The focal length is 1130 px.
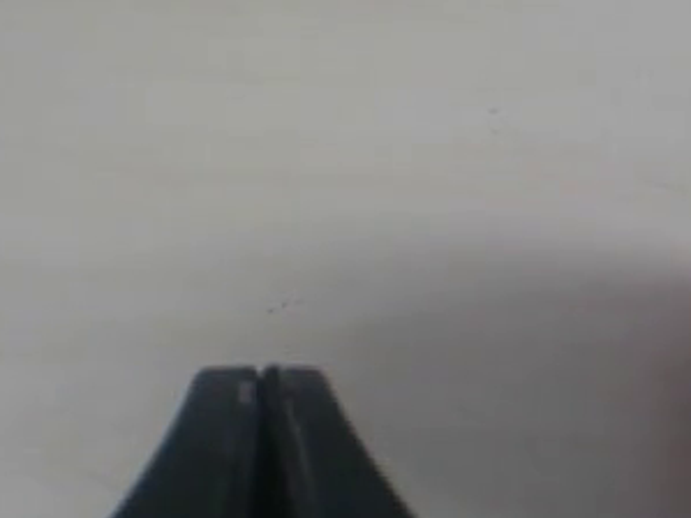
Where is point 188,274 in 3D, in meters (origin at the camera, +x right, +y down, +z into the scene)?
(-0.054, 0.005, 0.392)

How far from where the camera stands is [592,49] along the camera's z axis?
0.524 meters

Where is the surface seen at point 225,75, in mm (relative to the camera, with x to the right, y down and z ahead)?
(-53, -80, 492)

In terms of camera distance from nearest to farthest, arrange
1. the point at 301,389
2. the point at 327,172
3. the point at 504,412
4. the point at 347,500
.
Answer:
the point at 347,500, the point at 301,389, the point at 504,412, the point at 327,172

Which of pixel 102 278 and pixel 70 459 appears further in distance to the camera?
pixel 102 278

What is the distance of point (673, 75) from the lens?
510mm

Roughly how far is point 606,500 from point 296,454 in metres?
0.253

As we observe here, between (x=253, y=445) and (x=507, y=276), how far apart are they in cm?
30.9

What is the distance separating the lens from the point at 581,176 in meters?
0.448

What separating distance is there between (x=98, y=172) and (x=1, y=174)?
0.122 ft

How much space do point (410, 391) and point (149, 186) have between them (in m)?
0.136

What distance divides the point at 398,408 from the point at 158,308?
3.42 inches

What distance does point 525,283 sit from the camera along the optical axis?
1.312 feet

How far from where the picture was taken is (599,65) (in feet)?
1.685

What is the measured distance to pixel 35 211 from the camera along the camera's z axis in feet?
1.356

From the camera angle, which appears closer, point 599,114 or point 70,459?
point 70,459

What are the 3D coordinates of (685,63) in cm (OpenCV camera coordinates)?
(15.1, -8.8, 51.7)

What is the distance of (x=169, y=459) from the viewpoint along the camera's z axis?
96 millimetres

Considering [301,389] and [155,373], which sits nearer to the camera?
[301,389]

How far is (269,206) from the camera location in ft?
1.389

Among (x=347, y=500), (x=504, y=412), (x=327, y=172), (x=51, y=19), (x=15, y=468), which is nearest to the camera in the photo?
(x=347, y=500)

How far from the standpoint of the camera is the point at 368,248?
409 millimetres

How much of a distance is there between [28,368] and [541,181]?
20.7cm
